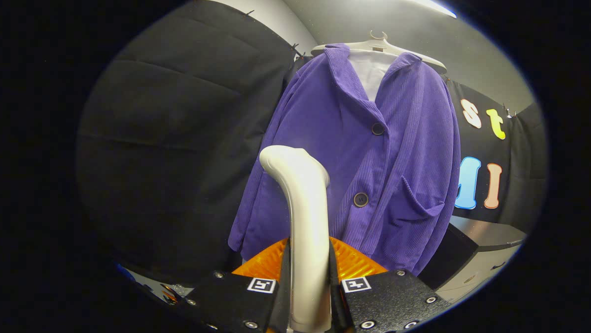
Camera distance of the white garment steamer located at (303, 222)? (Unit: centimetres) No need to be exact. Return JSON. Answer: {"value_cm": 12}
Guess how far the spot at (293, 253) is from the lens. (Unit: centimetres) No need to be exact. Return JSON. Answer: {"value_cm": 10}
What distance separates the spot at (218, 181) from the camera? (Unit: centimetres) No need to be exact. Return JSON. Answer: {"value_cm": 70}
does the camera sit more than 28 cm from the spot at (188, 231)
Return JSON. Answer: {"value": true}
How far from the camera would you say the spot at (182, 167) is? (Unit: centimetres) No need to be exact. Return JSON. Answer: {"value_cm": 58}
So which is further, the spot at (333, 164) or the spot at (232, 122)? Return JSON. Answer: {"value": "spot at (232, 122)"}
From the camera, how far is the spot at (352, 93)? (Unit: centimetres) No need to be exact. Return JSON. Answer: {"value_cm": 23}
